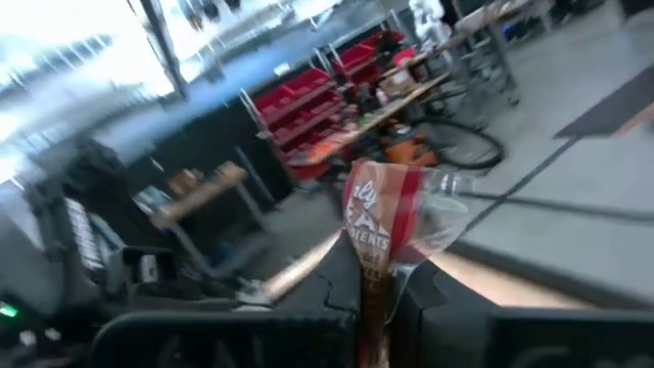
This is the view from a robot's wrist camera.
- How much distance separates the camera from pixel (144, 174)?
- Estimated at 12.3ft.
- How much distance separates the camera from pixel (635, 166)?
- Estimated at 5.5ft.
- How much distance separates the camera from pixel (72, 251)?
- Estimated at 1.1ft.
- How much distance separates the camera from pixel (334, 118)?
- Estimated at 11.2ft.
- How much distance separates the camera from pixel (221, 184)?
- Estimated at 8.3ft.
